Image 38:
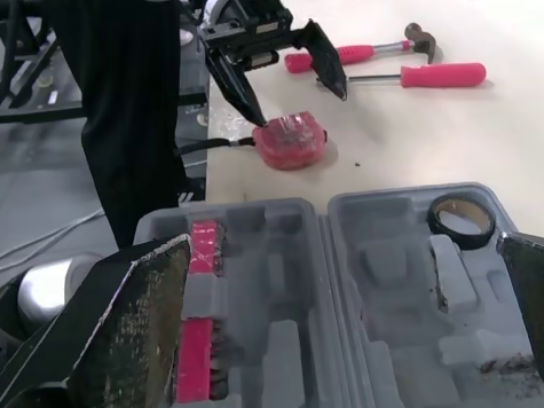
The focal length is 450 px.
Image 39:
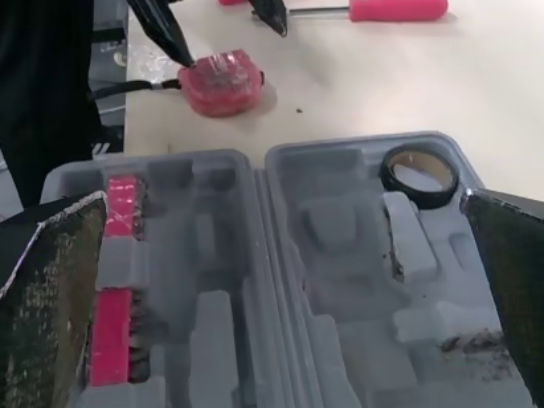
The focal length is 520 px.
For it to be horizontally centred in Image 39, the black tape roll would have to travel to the left.
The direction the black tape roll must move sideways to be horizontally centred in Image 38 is left.
